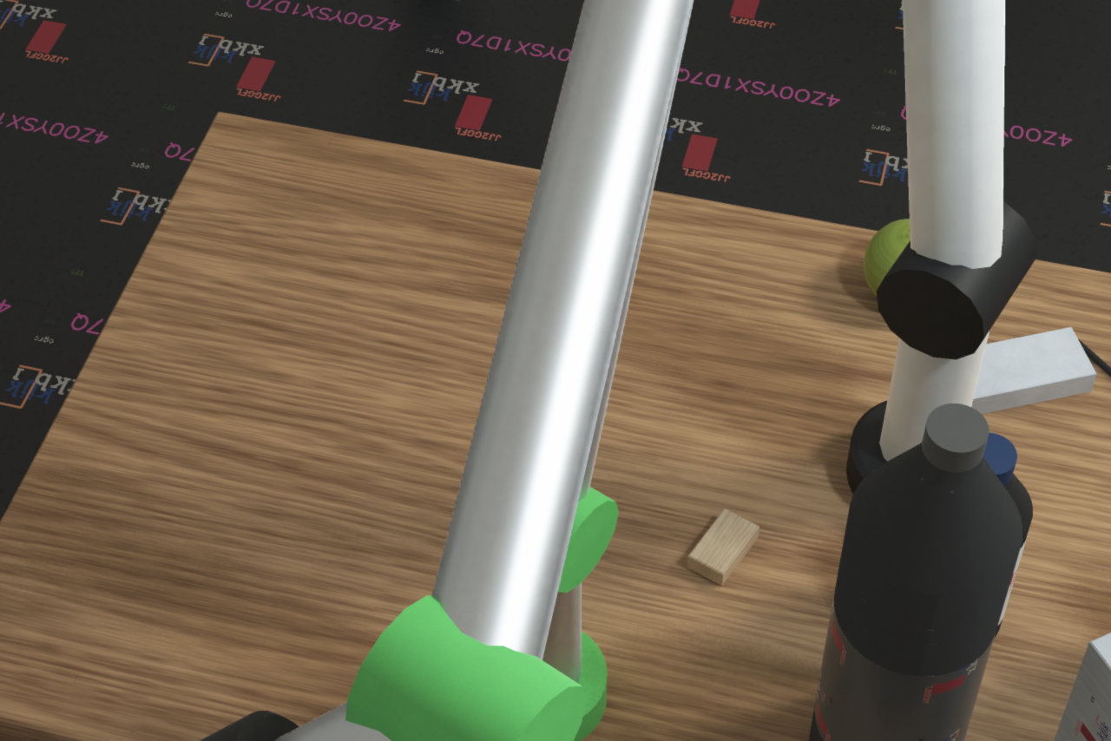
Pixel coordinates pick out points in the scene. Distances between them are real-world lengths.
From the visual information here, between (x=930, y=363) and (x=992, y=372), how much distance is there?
6.81 inches

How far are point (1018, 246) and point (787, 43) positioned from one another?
5.525 ft

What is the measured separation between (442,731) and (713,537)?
0.64 meters

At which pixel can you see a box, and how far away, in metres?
(1032, 370), 1.383 metres

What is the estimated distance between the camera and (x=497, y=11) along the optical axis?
9.423 feet

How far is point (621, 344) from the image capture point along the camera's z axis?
4.683ft

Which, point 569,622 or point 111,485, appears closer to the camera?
point 569,622

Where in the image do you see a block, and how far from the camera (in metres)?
(723, 547), 1.301 metres

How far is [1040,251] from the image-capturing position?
2.57m

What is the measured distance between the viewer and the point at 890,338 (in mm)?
1429

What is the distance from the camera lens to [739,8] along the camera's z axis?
2.87 meters

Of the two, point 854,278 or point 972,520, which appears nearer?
point 972,520

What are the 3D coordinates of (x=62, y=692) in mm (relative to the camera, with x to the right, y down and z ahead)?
(-301, 197, 1253)

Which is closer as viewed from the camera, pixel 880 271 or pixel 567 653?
pixel 567 653

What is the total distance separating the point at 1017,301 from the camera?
1450mm

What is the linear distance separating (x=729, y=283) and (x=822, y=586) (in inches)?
10.33

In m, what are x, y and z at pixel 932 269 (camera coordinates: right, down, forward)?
(0.212, -0.057, 1.156)

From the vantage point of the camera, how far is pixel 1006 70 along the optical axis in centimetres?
278.7

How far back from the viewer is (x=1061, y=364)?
1.39m
